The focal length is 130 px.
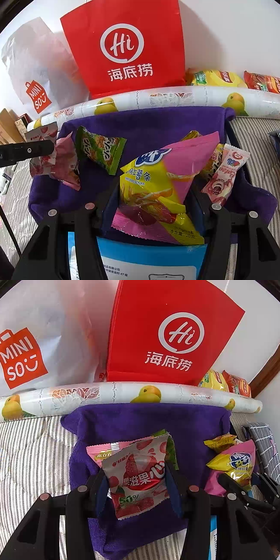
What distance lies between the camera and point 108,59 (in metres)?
0.227

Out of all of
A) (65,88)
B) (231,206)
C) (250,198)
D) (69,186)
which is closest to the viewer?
(250,198)

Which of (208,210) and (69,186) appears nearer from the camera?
(208,210)

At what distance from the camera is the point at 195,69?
0.293m

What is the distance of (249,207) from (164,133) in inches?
6.96

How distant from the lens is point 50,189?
0.629ft

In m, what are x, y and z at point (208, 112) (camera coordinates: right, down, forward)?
(0.117, -0.049, 0.204)

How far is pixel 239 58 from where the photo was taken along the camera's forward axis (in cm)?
24.4

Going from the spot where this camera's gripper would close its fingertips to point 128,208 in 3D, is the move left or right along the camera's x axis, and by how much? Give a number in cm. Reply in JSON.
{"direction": "left", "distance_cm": 2.4}

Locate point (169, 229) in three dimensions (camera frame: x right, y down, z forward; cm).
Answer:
(2.1, 6.9, 8.4)

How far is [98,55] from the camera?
8.66 inches

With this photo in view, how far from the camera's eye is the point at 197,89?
8.23 inches

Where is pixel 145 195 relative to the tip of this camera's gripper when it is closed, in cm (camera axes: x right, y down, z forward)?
(-1.1, -0.5, -4.0)

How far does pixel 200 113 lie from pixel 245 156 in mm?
109

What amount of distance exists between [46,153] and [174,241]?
0.167 meters

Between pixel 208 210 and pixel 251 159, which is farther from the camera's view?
pixel 251 159

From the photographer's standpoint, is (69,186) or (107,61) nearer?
(69,186)

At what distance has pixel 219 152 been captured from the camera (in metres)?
0.146

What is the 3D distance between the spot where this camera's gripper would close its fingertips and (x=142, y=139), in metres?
0.116

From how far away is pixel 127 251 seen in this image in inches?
3.18

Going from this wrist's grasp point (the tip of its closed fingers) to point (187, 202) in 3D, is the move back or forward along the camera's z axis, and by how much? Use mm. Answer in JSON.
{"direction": "back", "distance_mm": 35}

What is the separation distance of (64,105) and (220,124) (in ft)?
1.154

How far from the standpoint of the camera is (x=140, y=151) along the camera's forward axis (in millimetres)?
217

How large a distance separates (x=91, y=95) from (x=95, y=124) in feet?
0.315

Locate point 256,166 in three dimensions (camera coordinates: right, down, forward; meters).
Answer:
(0.188, 0.042, 0.150)

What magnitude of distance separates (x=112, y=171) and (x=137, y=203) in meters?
0.113

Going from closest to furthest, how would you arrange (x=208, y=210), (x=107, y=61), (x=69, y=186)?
(x=208, y=210) → (x=69, y=186) → (x=107, y=61)
